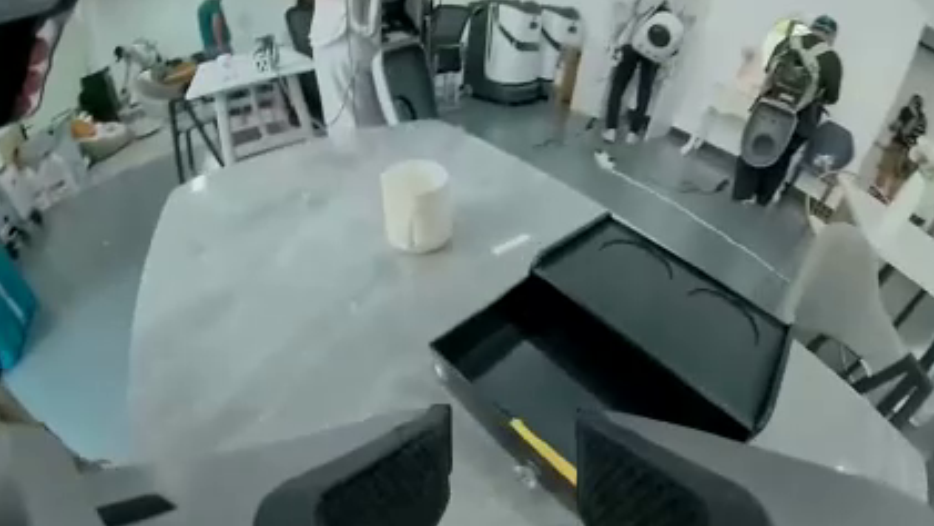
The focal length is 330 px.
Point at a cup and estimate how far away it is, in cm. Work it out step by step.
Position in the image: (415, 209)
Endpoints: (415, 160), (415, 254)
Apparent size = 254 - 160 = 94 px
Actual size ≈ 11.9 cm
Depth = focal length × actual size / apparent size = 330 × 11.9 / 94 = 41.8 cm
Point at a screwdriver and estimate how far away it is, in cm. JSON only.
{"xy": [542, 453], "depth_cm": 19.8}
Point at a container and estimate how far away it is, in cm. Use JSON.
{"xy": [675, 331], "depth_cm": 28.2}
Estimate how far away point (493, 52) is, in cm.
320.5
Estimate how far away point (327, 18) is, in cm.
102.0
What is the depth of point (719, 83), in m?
2.727
